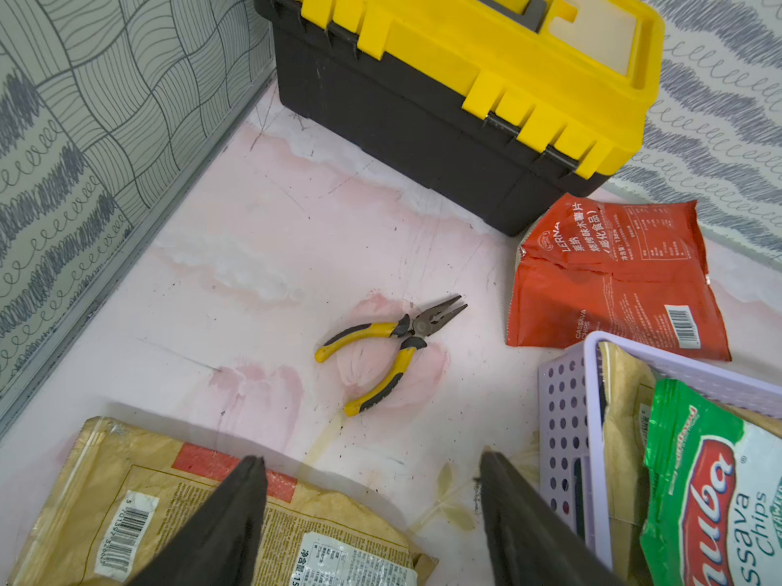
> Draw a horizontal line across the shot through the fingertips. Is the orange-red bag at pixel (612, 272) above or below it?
In the shot, the orange-red bag at pixel (612, 272) is above the fingertips.
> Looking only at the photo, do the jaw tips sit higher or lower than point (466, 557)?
In the photo, the jaw tips appear higher than point (466, 557).
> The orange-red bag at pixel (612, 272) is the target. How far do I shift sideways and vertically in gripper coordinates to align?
Shift 10.8 inches to the right and 2.8 inches down.
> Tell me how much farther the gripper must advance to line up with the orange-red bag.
11.1 inches ahead.
